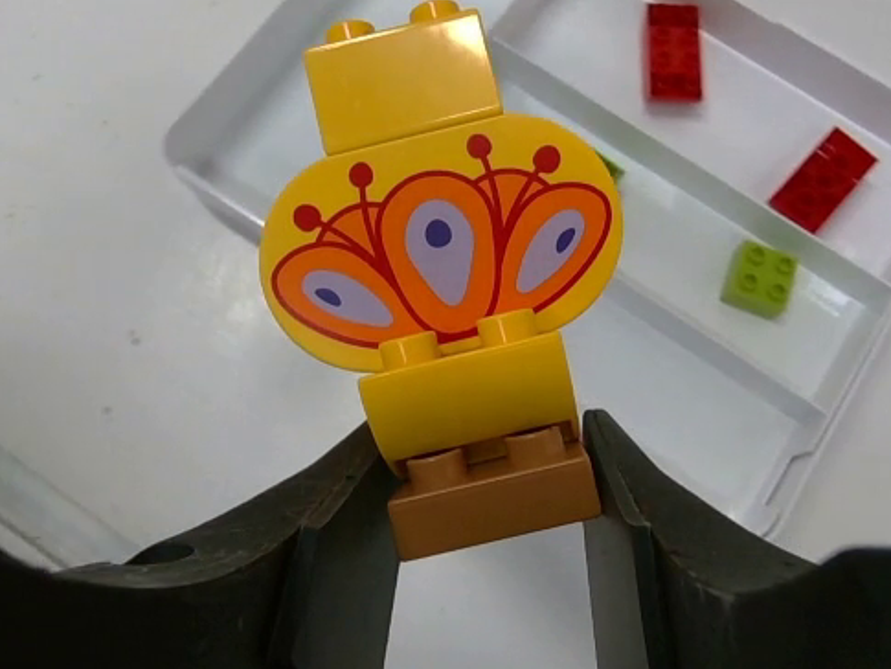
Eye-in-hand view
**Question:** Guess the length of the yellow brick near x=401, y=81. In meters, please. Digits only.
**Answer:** 0.031

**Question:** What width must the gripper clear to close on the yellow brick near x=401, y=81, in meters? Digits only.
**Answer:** 0.020

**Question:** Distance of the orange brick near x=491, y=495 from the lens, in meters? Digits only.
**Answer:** 0.114

